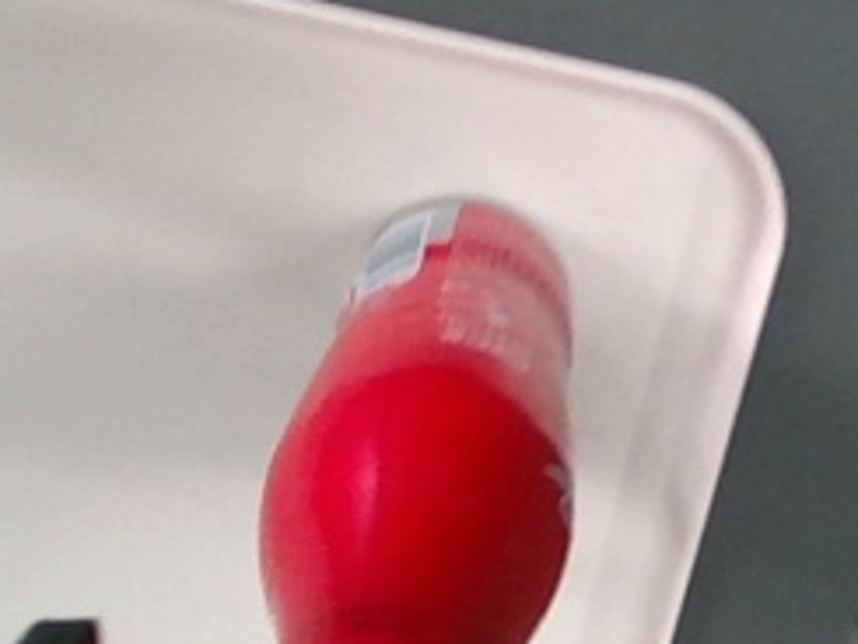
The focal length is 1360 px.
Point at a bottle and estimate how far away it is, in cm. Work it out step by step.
Location: (418, 481)
Edges: (259, 561), (551, 598)
Apparent span = √((551 − 259)² + (598 − 561)²) = 294 px
True span ≈ 4.1 cm
Distance from the camera = focal length × true span ÷ apparent span = 1360 × 4.1 ÷ 294 = 19.0 cm
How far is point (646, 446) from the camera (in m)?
0.319
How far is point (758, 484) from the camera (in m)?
0.323
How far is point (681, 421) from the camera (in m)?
0.317
